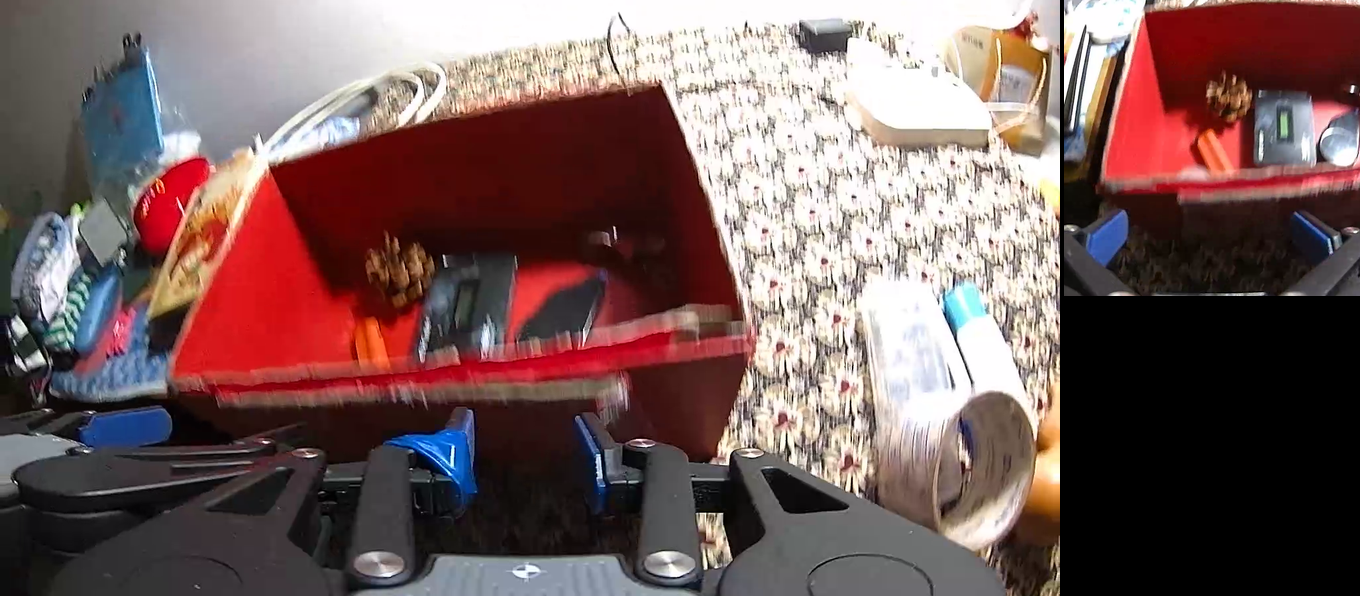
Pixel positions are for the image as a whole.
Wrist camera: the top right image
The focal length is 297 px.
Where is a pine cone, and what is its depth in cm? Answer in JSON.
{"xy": [1228, 96], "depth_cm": 30.5}
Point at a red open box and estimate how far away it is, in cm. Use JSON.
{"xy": [1137, 115], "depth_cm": 24.0}
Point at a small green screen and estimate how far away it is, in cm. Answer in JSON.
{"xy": [1284, 127], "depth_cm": 29.6}
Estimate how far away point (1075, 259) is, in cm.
7.4
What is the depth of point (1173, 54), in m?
0.300
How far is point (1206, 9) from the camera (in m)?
0.262
